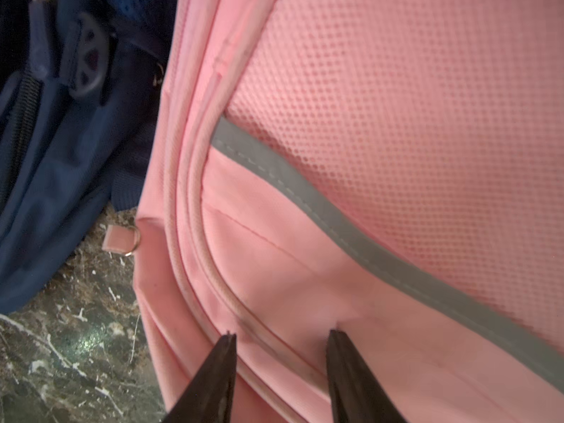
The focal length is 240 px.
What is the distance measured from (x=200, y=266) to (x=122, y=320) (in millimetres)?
133

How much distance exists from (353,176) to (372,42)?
0.034 meters

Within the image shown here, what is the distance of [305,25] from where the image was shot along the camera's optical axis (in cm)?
6.4

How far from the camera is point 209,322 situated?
0.343ft

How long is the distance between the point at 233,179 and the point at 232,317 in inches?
2.10

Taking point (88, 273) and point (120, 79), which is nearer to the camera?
point (120, 79)

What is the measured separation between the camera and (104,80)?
0.110 m

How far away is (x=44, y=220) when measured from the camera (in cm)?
13.0

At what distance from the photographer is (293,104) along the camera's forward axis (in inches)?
2.80

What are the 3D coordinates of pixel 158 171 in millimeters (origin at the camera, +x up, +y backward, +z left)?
(16, -104, 54)

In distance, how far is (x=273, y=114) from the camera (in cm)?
7.4

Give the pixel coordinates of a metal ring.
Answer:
(137, 238)

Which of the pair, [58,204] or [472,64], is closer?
[472,64]

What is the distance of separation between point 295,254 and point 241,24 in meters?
0.070

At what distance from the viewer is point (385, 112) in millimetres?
69

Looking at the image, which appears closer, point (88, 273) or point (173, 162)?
point (173, 162)

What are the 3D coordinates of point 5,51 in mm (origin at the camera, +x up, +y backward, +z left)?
(74, -118, 137)

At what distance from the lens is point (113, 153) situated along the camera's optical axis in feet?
0.440
